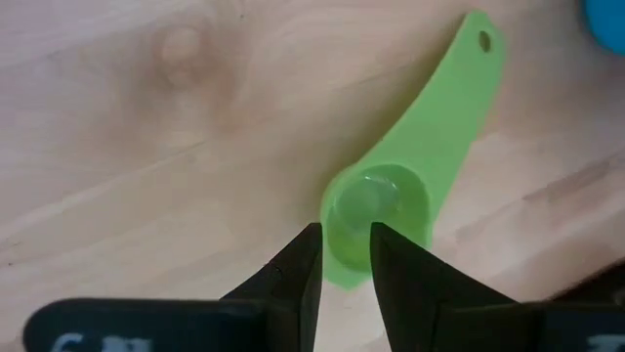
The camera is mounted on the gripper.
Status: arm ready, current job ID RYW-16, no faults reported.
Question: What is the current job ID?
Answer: RYW-16

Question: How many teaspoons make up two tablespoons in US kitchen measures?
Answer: Six teaspoons

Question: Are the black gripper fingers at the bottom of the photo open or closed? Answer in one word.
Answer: Open

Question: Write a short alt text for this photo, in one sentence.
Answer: A green scoop with a hole in its handle lies on a pale wooden surface in front of a black gripper.

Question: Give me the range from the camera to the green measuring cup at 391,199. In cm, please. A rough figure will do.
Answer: The depth is 15 centimetres.

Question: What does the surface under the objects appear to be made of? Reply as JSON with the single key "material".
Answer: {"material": "wood"}

